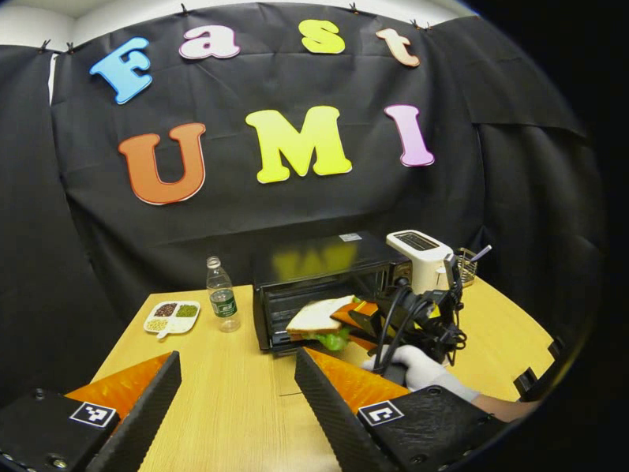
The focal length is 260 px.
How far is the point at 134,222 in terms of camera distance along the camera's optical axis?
0.673 meters

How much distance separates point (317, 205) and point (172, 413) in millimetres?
783

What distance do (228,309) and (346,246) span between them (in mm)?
321

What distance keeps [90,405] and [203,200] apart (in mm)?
784

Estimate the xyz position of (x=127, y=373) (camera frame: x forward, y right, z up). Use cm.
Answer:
(8.0, -8.6, -7.9)

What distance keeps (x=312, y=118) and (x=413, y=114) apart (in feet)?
1.422

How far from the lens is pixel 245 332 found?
0.551m

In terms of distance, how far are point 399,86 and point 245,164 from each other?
0.754 m

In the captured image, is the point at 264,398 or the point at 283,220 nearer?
the point at 264,398

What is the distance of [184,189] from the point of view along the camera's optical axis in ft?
2.347

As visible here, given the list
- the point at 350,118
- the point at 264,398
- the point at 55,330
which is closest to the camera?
the point at 264,398

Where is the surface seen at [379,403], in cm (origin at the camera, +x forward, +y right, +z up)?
(7.6, 3.2, -7.2)

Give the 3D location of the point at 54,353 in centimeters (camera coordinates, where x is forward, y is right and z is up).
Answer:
(39.4, -80.8, -45.1)

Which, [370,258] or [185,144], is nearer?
[370,258]

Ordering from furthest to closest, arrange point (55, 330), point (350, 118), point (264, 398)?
1. point (350, 118)
2. point (55, 330)
3. point (264, 398)

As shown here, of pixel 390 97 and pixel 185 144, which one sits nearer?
pixel 185 144

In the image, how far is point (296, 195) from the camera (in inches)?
33.01

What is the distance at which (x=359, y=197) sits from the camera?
88.5 centimetres

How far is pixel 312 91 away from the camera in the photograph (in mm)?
780

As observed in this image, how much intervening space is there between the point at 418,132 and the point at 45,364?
1.671 meters

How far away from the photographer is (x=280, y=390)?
1.274 feet

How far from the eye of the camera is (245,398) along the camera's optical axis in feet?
1.186

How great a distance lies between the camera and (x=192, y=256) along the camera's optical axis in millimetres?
767
